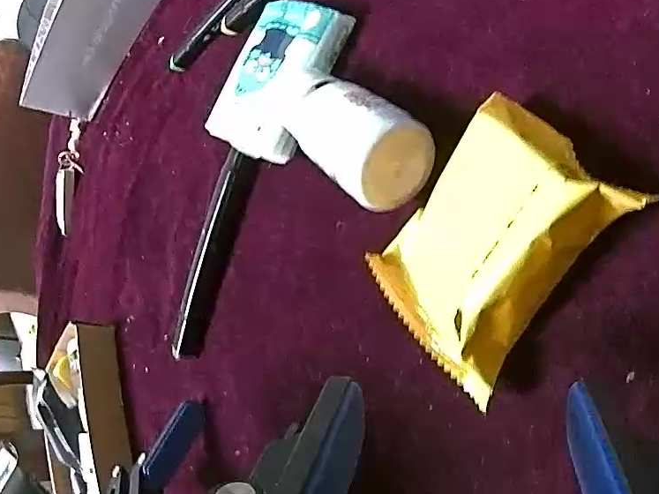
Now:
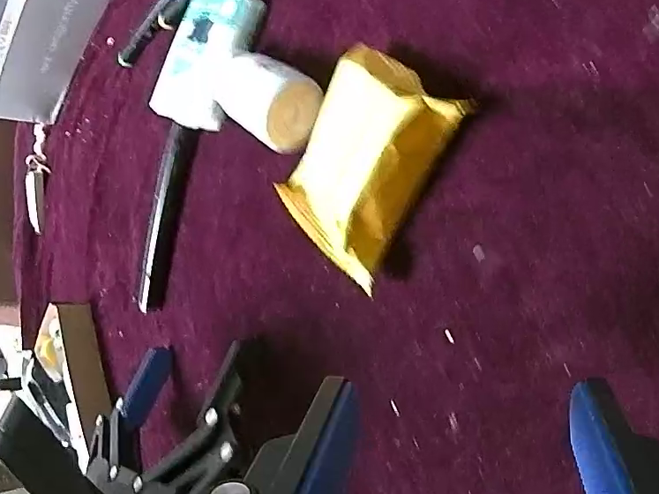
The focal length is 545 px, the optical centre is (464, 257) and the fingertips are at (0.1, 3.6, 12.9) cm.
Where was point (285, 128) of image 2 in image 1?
[385, 183]
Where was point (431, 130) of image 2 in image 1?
[593, 223]
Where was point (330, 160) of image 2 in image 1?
[446, 238]
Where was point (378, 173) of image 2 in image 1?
[522, 269]
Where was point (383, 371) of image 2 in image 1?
[484, 493]
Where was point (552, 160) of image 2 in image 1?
out of view
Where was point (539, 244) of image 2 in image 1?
out of view
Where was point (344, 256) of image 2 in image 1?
[458, 360]
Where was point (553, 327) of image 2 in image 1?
out of view
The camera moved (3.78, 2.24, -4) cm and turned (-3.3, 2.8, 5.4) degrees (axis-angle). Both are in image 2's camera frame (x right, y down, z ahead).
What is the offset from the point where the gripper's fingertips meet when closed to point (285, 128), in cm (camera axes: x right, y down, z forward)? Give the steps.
Same point in image 1: (385, 183)
Lens distortion: too large to triangulate
Depth by eye ≈ 22.3 cm
Right of the camera ≈ -7.7 cm
Down from the camera ≈ -5.6 cm
Offset = (right, down, depth) − fingertips = (-7.7, -5.6, 22.3) − (0.1, 3.6, 12.9) = (-7.8, -9.2, 9.4) cm
Would closing now pinch that exact spot? no
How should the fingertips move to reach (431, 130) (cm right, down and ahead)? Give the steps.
Same point in image 1: (593, 223)
Lens distortion: small
Corrected for the turn = (593, 223) rotated by (3.3, -2.8, -5.4) degrees = (561, 181)
Shift in x = 561 − 431 = 130 px
Pixels from centre = 561 − 464 = 97 px
Depth = (focal length × move right − pixels from centre × move ahead) ÷ shift = (545 × 3.78 − 97 × (-4)) ÷ 130 = (2060.1 − (-388)) ÷ 130 = 2448.1 ÷ 130 = 18.8 cm
Right of the camera = (x − centre x) × depth ÷ focal length = (431 − 464) × 18.8 ÷ 545 = -1.1 cm
Down from the camera = (y − centre y) × depth ÷ focal length = (130 − 257) × 18.8 ÷ 545 = -4.4 cm
Offset = (right, down, depth) − fingertips = (-1.1, -4.4, 18.8) − (0.1, 3.6, 12.9) = (-1.2, -8.0, 5.9) cm
Would closing now pinch that exact spot? no
